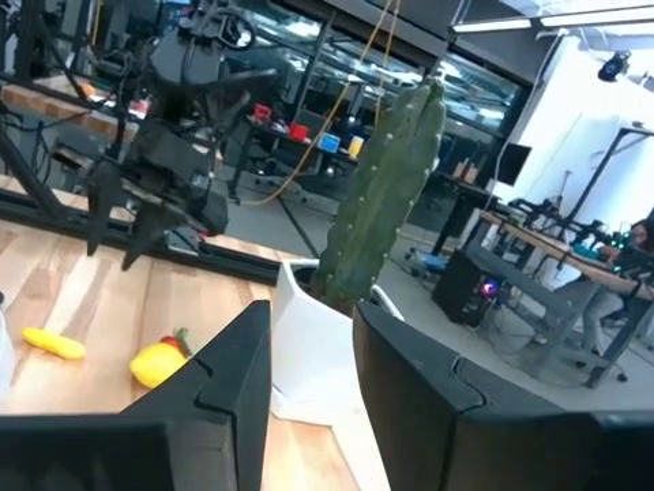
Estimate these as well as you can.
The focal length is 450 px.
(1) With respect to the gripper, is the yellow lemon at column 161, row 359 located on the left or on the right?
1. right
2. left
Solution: 2
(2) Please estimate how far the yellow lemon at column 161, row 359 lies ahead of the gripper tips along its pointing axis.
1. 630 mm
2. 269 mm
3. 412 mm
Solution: 2
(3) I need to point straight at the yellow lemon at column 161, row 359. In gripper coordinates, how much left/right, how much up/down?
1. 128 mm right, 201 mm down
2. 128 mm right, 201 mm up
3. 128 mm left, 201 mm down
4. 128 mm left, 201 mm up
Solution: 3
